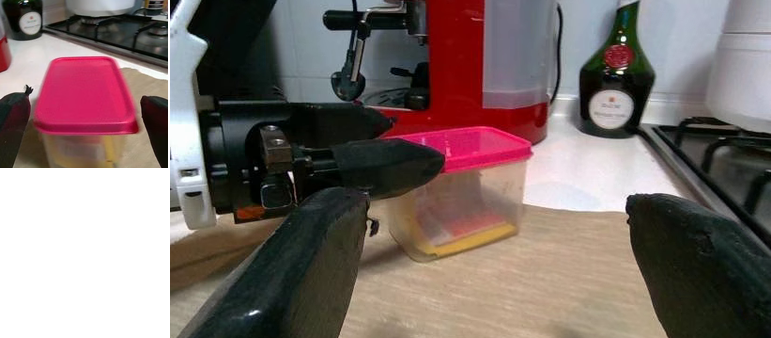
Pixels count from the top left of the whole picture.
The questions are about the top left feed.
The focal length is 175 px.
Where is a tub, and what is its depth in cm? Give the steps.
Pixel: (85, 122)
Opposite edges: (33, 118), (136, 118)
Size in pixels = 136 - 33 = 103 px
Real size: about 6.3 cm
Distance = focal length * real size / size in pixels = 175 * 6.3 / 103 = 10.7 cm
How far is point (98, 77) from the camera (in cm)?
14.3
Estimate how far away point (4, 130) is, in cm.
6.4
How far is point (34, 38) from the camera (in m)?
0.453
